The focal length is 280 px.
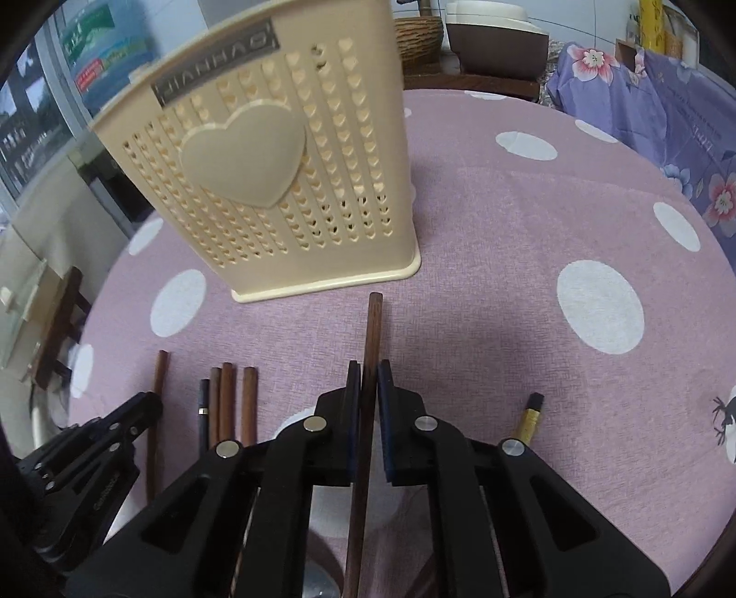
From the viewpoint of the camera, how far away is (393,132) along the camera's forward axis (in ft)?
0.32

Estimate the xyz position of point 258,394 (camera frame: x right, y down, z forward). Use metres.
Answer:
(-0.063, 0.056, 0.147)

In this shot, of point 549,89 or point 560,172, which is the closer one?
point 560,172

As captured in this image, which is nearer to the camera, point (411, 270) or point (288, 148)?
point (288, 148)

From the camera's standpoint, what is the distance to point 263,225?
5.27 inches

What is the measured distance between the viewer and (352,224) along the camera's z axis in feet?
0.46

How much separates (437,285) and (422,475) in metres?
0.12

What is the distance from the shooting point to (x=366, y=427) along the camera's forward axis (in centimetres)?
11.7

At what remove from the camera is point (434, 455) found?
0.07m

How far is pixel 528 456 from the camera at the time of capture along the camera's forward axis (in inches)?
2.37

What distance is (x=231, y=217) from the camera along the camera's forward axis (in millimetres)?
128

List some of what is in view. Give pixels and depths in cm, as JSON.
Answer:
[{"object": "black-and-gold handle", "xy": [529, 419], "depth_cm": 10.9}, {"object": "darker wooden handle", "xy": [372, 331], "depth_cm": 14.4}, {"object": "pink dotted tablecloth", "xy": [529, 239], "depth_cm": 17.0}, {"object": "cream utensil holder", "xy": [285, 175], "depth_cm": 10.9}]

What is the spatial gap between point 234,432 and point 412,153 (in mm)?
280

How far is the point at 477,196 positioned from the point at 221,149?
7.33 inches

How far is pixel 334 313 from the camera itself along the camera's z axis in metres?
0.17

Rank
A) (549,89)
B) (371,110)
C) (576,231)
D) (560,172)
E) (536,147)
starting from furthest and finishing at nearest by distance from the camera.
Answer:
(549,89) > (536,147) > (560,172) > (576,231) > (371,110)

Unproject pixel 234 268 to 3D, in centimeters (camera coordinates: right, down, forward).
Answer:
(-8.4, -1.8, 16.3)

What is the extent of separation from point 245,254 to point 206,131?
80mm
